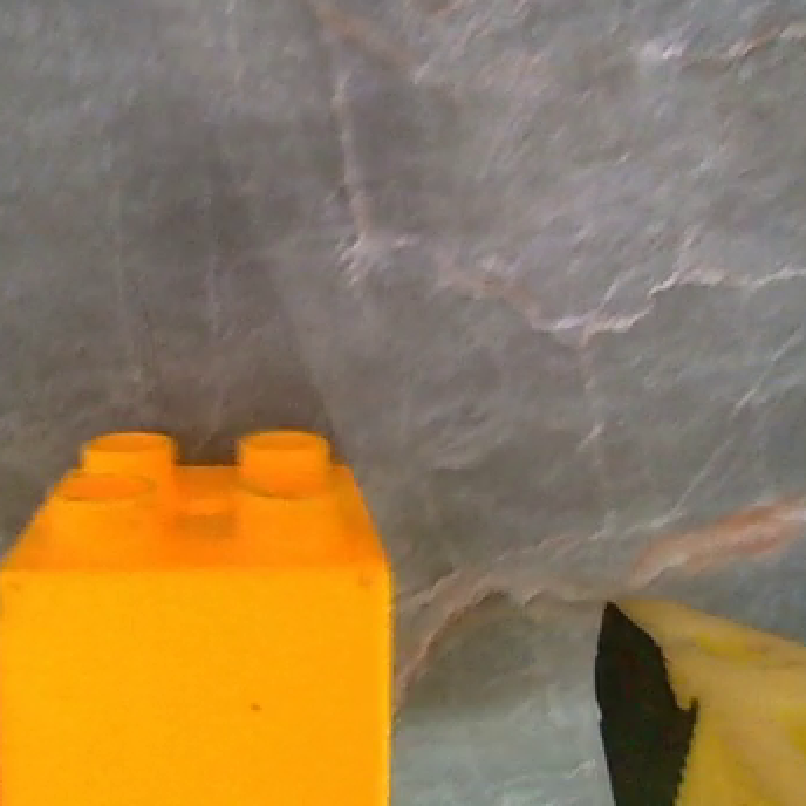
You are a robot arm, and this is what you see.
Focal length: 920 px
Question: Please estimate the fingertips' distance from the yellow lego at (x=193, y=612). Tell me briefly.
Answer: The yellow lego at (x=193, y=612) is located 3 cm from the end effector's fingertips.

